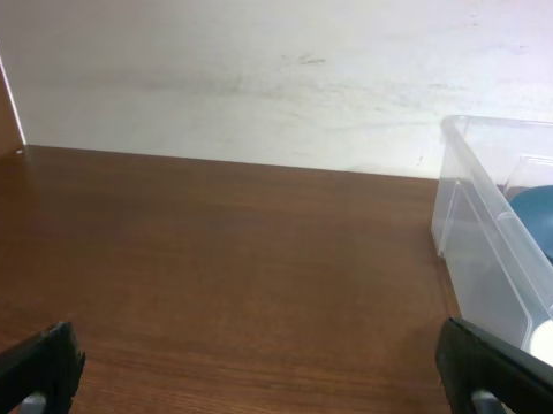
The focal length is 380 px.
Ignoring left-right and up-down, how far ahead of the fingers along the gripper's axis is the container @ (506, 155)? A rough figure will do.
=> about 34 cm
how far is the container off the gripper centerline, left or right? A rough figure will do.
=> right 28 cm
